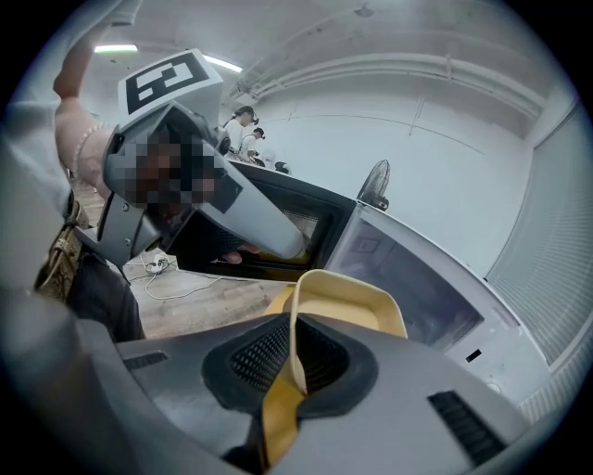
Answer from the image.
> Could you check which is nearer to the camera, pixel <332, 260> or the container?
Looking at pixel <332, 260> and the container, what sits nearer the lens is the container.
